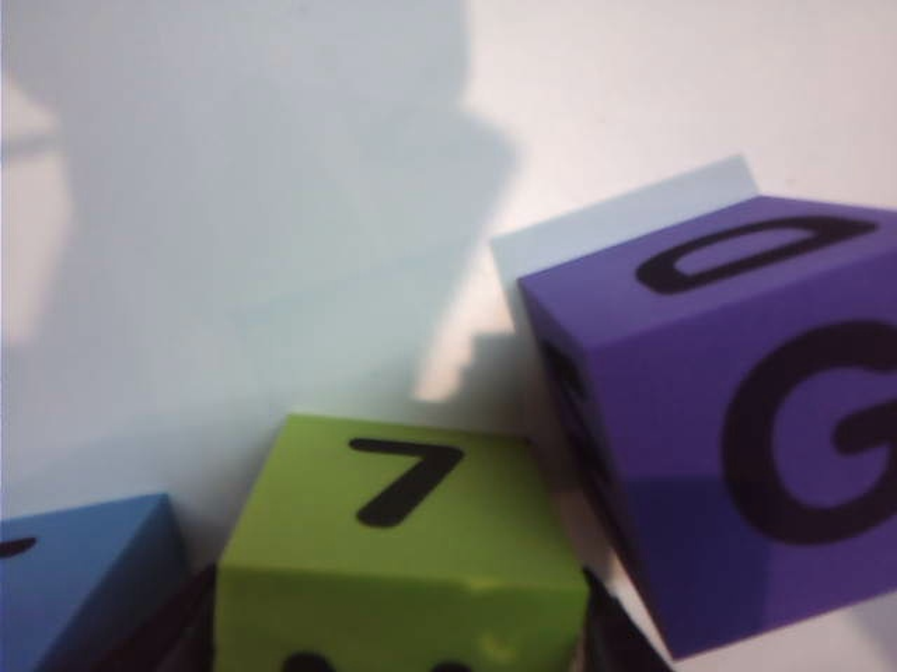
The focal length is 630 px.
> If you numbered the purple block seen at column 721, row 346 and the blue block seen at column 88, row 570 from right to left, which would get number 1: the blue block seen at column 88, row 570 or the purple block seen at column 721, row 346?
The purple block
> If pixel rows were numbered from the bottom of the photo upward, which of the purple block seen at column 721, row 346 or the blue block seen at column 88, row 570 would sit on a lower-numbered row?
The blue block
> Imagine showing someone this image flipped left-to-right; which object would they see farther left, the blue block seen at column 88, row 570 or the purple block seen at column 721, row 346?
The purple block
